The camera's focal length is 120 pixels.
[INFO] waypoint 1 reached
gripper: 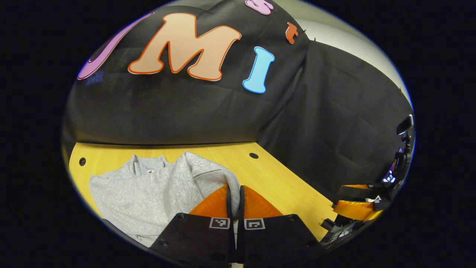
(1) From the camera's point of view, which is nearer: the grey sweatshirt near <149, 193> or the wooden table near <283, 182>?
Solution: grey sweatshirt
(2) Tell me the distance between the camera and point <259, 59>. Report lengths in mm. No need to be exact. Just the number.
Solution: 424
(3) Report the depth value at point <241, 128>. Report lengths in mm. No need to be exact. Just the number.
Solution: 592
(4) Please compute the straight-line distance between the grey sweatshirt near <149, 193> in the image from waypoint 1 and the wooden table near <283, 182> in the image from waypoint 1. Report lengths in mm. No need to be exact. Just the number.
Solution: 496
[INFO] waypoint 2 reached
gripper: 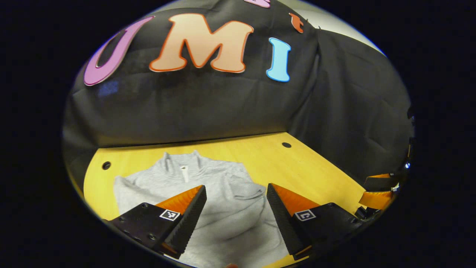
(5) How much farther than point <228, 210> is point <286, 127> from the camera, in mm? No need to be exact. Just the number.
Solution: 442
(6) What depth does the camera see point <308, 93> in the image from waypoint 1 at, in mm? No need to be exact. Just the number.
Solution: 649
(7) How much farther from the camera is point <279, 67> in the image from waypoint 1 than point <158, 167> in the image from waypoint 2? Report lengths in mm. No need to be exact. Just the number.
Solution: 220
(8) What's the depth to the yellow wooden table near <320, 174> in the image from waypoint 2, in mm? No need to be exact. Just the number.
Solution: 370
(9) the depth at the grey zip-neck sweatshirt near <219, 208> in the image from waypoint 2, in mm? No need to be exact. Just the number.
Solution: 222
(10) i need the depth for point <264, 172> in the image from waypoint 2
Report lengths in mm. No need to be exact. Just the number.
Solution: 370
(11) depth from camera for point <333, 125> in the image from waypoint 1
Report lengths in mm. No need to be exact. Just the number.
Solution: 564
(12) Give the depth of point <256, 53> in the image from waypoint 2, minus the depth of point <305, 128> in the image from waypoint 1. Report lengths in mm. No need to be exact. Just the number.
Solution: -338
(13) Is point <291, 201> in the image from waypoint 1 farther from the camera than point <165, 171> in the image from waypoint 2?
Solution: Yes
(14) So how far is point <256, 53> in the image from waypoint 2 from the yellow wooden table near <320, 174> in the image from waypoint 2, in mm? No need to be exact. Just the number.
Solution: 594
